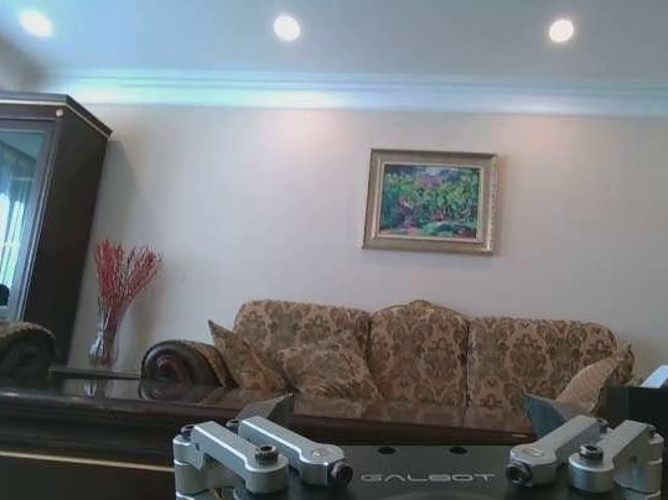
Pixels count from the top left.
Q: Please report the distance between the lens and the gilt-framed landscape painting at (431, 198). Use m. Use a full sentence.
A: Relative to the camera, the gilt-framed landscape painting at (431, 198) sits at a depth of 3.052 m.
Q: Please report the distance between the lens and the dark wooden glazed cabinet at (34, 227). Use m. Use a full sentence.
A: Relative to the camera, the dark wooden glazed cabinet at (34, 227) sits at a depth of 2.769 m.
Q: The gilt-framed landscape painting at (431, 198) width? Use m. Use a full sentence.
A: In reality, the gilt-framed landscape painting at (431, 198) is 0.821 m wide.
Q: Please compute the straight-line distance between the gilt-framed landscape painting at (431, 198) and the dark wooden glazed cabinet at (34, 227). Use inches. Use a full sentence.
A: As the crow flies, the gilt-framed landscape painting at (431, 198) to the dark wooden glazed cabinet at (34, 227) is 92.3 in.
